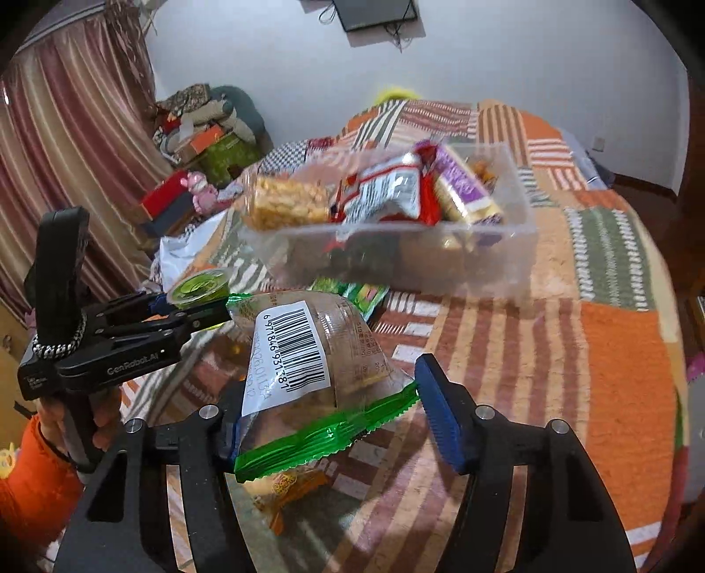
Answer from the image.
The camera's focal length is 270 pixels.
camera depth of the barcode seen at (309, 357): 88mm
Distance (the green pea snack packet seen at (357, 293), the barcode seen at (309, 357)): 139mm
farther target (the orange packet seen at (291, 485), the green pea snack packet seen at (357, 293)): The green pea snack packet
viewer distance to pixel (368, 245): 202mm
